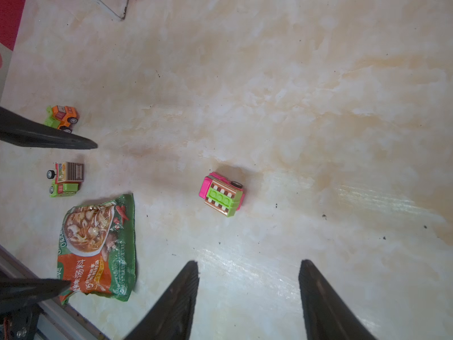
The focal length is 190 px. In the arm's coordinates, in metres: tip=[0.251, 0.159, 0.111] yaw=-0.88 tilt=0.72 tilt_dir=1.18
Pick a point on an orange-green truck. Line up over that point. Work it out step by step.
Orange-green truck: pixel (61, 118)
Where the gripper would land: (285, 231)
Gap right in the image ≈ -0.369 m
Gap up in the image ≈ 0.155 m
Image right, in the arm's axes = (cos(yaw), sin(yaw)) = (cos(-0.88), sin(-0.88)) = (0.637, -0.771)
Image up, in the arm's axes = (-sin(yaw), cos(yaw)) = (0.771, 0.637)
Move = gap right × image right + gap up × image up = -0.369 × (0.637, -0.771) + 0.155 × (0.771, 0.637) = (-0.116, 0.383) m
Goal = tip + move = (0.251, 0.159) + (-0.116, 0.383) = (0.135, 0.542) m
Distance to move = √((-0.116)² + 0.383²) = 0.400 m
Lined up to begin with (within 0.02 m)? 0.400 ≥ 0.02, so no
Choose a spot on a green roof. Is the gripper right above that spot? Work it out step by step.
Green roof: pixel (222, 194)
Where the gripper would land: (285, 231)
Gap right in the image ≈ -0.052 m
Gap up in the image ≈ 0.035 m
Image right, in the arm's axes = (cos(yaw), sin(yaw)) = (cos(-0.88), sin(-0.88)) = (0.637, -0.771)
Image up, in the arm's axes = (-sin(yaw), cos(yaw)) = (0.771, 0.637)
Move = gap right × image right + gap up × image up = -0.052 × (0.637, -0.771) + 0.035 × (0.771, 0.637) = (-0.006, 0.062) m
Goal = tip + move = (0.251, 0.159) + (-0.006, 0.062) = (0.245, 0.221) m
Distance to move = √((-0.006)² + 0.062²) = 0.062 m
Lined up (within 0.02 m)? 0.062 ≥ 0.02, so no
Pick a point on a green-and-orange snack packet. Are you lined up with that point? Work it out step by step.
Green-and-orange snack packet: pixel (97, 250)
Where the gripper would land: (285, 231)
Gap right in the image ≈ -0.259 m
Gap up in the image ≈ -0.037 m
Image right, in the arm's axes = (cos(yaw), sin(yaw)) = (cos(-0.88), sin(-0.88)) = (0.637, -0.771)
Image up, in the arm's axes = (-sin(yaw), cos(yaw)) = (0.771, 0.637)
Move = gap right × image right + gap up × image up = -0.259 × (0.637, -0.771) + (-0.037) × (0.771, 0.637) = (-0.194, 0.176) m
Goal = tip + move = (0.251, 0.159) + (-0.194, 0.176) = (0.057, 0.335) m
Distance to move = √((-0.194)² + 0.176²) = 0.262 m
Lined up (within 0.02 m)? 0.262 ≥ 0.02, so no
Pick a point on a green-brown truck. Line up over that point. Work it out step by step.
Green-brown truck: pixel (66, 179)
Where the gripper would land: (285, 231)
Gap right in the image ≈ -0.327 m
Gap up in the image ≈ 0.056 m
Image right, in the arm's axes = (cos(yaw), sin(yaw)) = (cos(-0.88), sin(-0.88)) = (0.637, -0.771)
Image up, in the arm's axes = (-sin(yaw), cos(yaw)) = (0.771, 0.637)
Move = gap right × image right + gap up × image up = -0.327 × (0.637, -0.771) + 0.056 × (0.771, 0.637) = (-0.165, 0.288) m
Goal = tip + move = (0.251, 0.159) + (-0.165, 0.288) = (0.086, 0.447) m
Distance to move = √((-0.165)² + 0.288²) = 0.332 m
Lined up to begin with (within 0.02 m)? 0.332 ≥ 0.02, so no
